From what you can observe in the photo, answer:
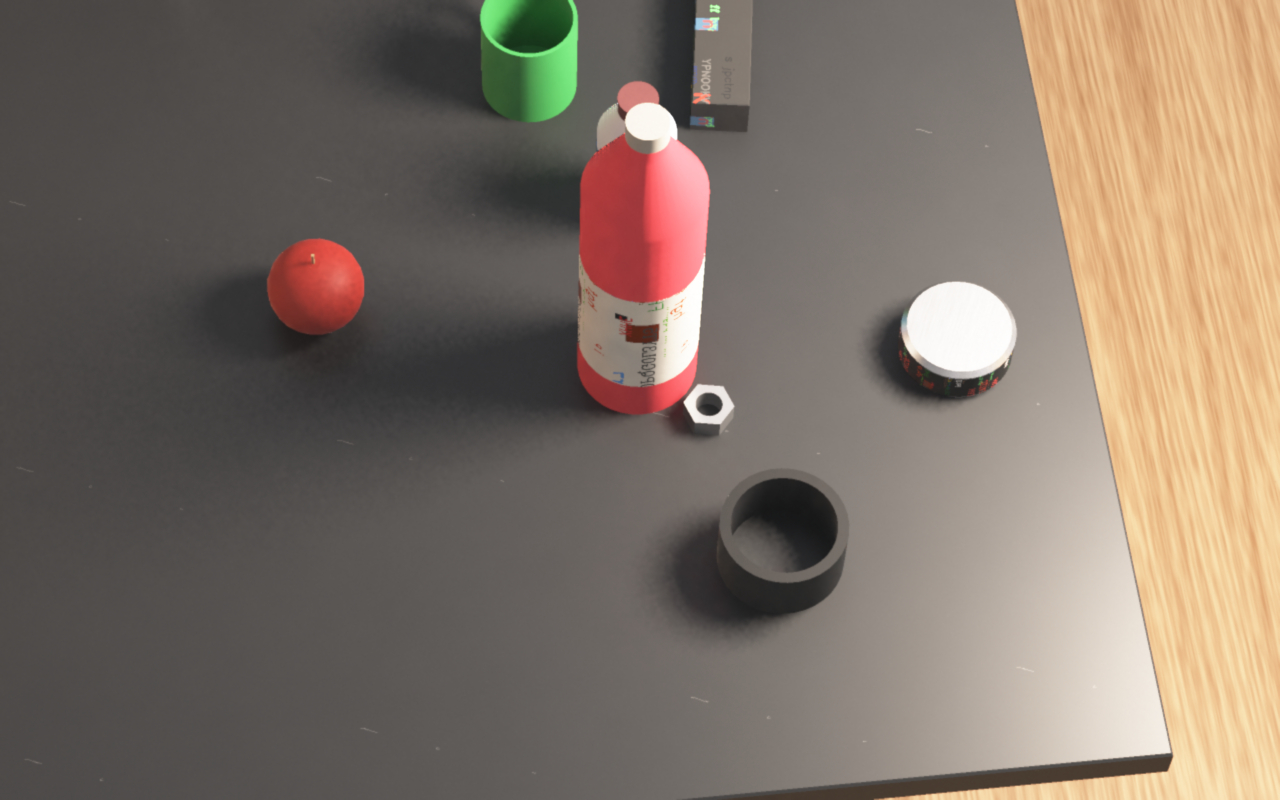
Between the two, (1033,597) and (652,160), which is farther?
(1033,597)

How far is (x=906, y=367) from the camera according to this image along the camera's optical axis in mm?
2557

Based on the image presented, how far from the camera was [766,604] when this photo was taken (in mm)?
2452

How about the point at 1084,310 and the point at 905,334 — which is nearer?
the point at 905,334

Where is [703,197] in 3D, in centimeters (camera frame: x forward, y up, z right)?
(235.3, 13.8, 4.3)

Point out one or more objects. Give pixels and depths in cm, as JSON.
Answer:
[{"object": "nut", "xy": [711, 398], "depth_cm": 253.9}]

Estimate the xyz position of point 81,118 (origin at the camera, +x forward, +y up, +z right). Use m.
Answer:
(2.661, 0.216, -0.429)

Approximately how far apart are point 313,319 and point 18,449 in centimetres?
23.3

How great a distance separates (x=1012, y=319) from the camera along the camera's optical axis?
2552mm

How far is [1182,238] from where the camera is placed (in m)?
3.564

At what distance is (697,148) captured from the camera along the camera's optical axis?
2.662 meters

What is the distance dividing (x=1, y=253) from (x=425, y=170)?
32.5cm

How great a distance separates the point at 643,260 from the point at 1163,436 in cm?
120.8

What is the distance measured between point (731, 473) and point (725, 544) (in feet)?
0.318

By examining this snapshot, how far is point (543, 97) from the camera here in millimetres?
2645

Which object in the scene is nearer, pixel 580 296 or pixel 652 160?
pixel 652 160

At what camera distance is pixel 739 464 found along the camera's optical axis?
2.522m

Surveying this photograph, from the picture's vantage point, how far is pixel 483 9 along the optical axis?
8.589ft
